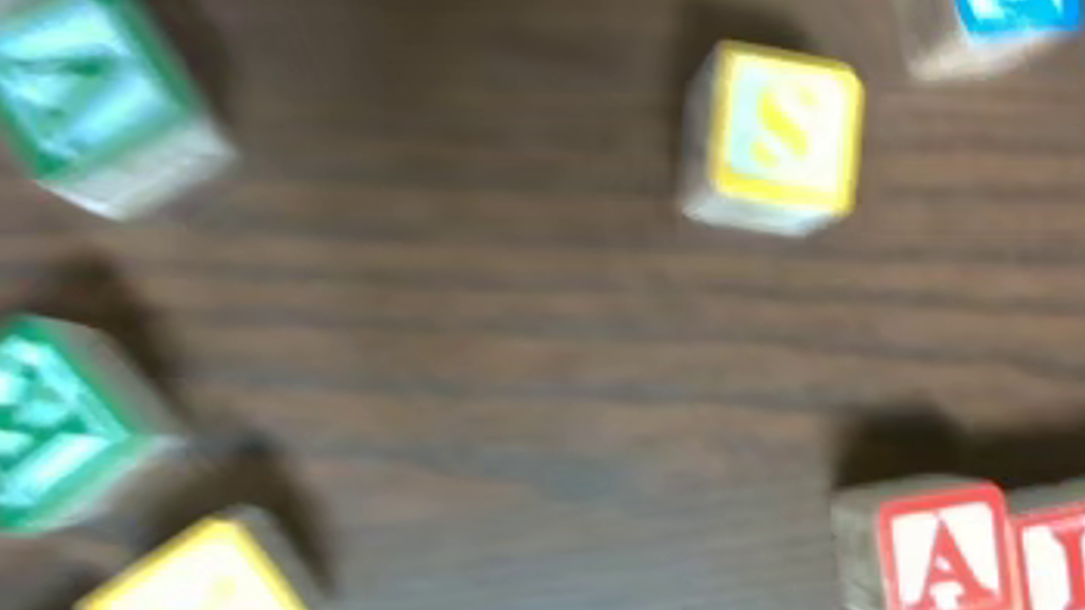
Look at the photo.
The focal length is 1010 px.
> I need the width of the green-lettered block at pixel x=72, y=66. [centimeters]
3 centimeters
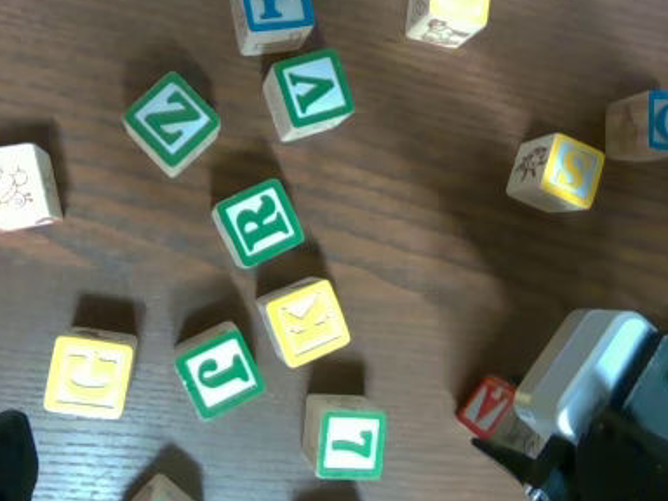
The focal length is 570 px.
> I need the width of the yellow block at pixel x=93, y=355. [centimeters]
3 centimeters
